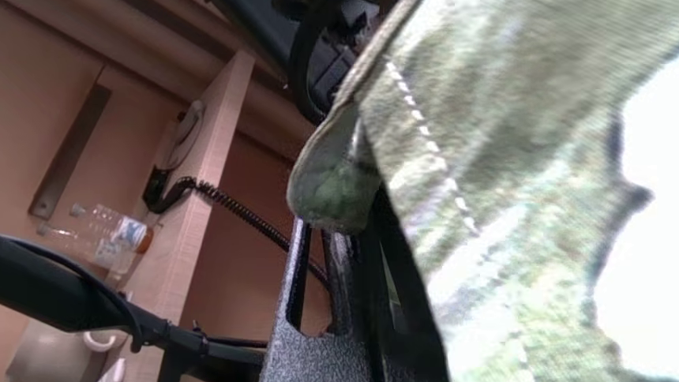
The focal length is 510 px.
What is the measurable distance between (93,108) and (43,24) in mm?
328

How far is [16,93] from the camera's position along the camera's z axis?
1.408m

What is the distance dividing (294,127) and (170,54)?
1.562 feet

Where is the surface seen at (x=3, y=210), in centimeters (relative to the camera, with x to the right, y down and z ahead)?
(-87.1, 5.0, 125.2)

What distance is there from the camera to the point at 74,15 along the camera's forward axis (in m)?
1.521

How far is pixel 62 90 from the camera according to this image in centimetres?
150.3

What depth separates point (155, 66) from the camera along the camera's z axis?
162.7 cm

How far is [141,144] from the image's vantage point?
1.595 meters

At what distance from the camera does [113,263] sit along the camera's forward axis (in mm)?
1259

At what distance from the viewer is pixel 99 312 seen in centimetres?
22.5

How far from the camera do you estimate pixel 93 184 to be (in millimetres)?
1438

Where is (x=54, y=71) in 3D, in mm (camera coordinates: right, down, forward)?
(-883, -370, 1512)

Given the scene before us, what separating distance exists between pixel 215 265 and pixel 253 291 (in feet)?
0.483

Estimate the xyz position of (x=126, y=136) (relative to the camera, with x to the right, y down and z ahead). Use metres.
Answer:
(-0.677, -0.172, 1.573)

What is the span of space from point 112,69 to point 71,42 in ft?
0.488

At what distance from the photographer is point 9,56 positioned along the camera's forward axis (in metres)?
1.440

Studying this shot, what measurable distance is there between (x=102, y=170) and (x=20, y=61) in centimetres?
40.8
